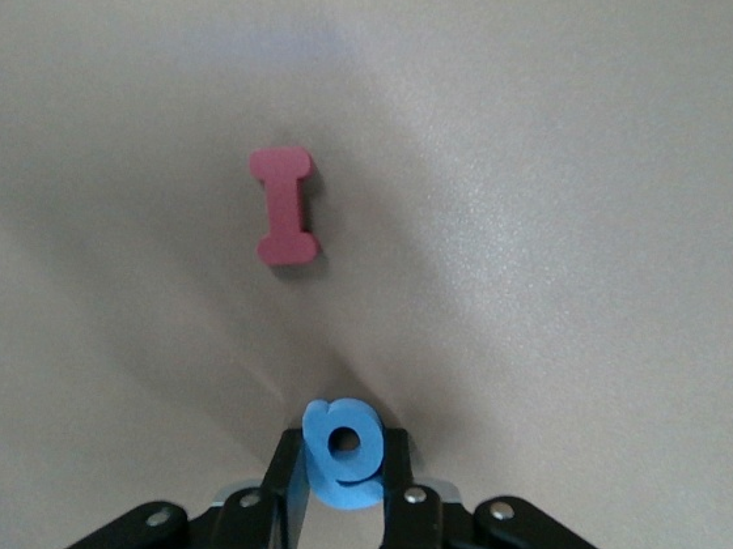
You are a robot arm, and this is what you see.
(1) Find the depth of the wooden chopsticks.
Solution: I don't see the wooden chopsticks anywhere in the frame.
(2) What's the distance from my viewpoint to the blue letter?
Solution: 15.2 centimeters.
